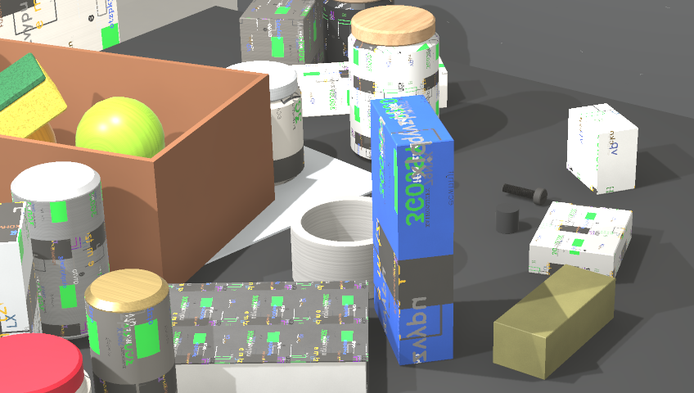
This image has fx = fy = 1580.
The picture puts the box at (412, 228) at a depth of 1.11 m.
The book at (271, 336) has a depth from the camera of 1.13 m.
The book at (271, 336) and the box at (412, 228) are 0.13 m apart.
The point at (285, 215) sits 1.38 m from the camera.
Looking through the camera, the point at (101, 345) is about 0.99 m away.
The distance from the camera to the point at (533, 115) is 1.59 m.
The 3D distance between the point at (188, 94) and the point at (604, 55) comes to 0.49 m.
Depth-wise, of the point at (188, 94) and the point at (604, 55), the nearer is the point at (188, 94).
